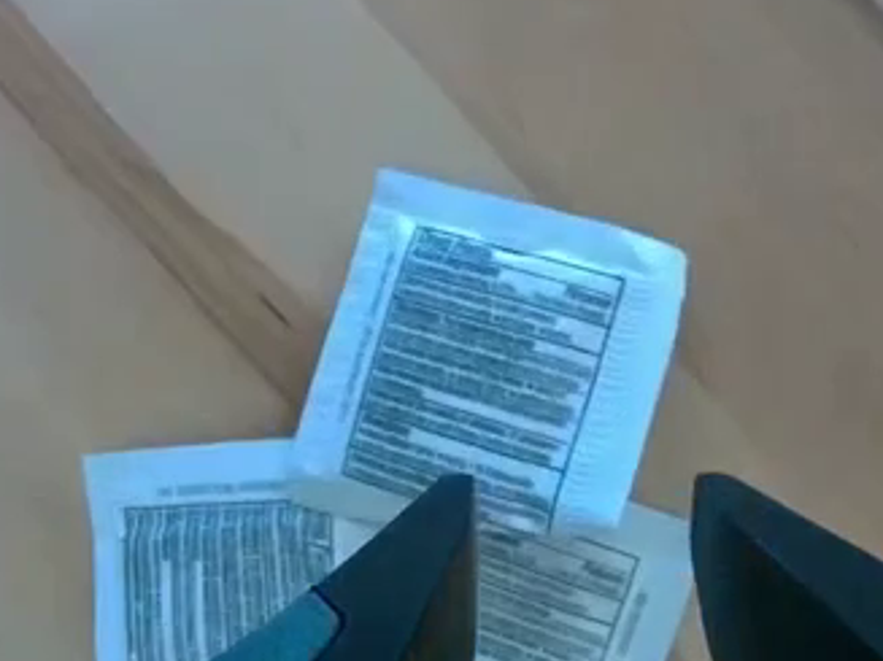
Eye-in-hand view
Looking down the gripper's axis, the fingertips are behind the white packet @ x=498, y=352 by 31 mm.
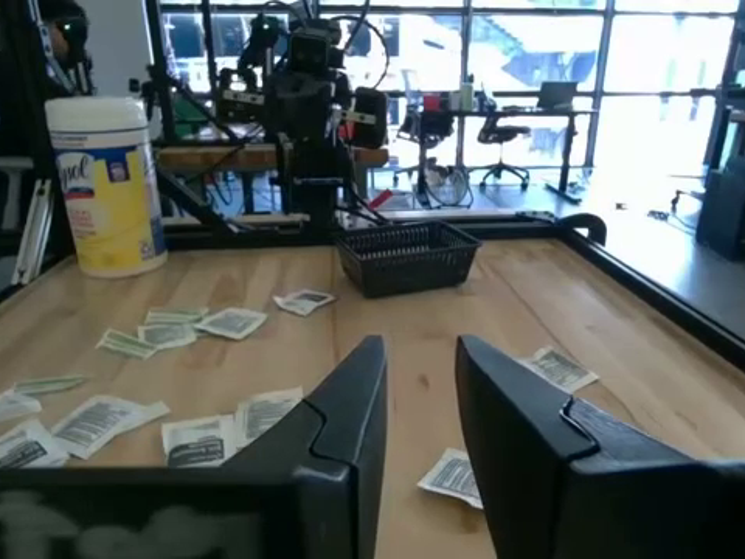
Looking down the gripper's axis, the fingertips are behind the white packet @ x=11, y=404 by 230 mm.
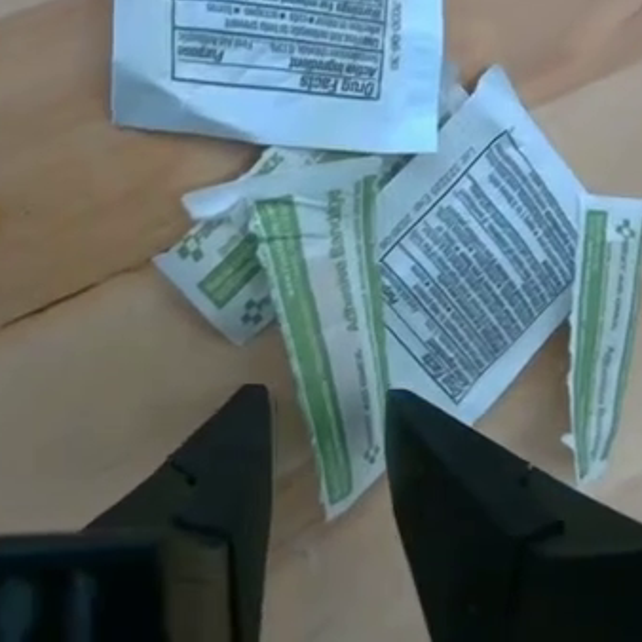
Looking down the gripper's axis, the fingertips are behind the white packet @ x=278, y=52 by 7 mm.
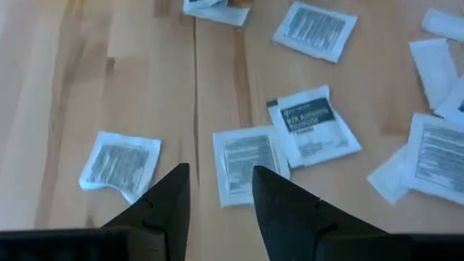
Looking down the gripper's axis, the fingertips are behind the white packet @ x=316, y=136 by 85 mm.
